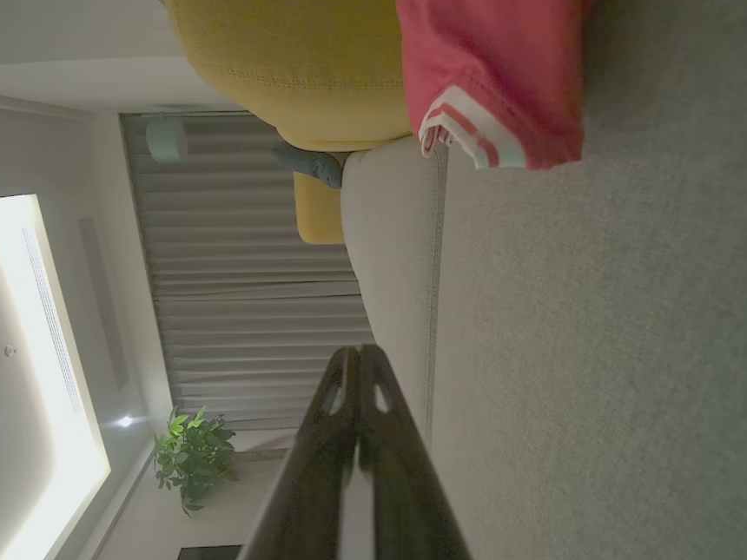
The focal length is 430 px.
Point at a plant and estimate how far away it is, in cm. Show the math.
Pixel: (194, 448)
Edge pixels: (159, 482), (226, 429)
Apparent size = √((226 - 159)² + (482 - 429)²) = 85 px
Actual size ≈ 70.4 cm
Depth = focal length · actual size / apparent size = 430 · 70.4 / 85 = 356.1 cm
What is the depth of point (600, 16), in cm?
16.0
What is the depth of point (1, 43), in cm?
156.1
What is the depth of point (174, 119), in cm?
304.2
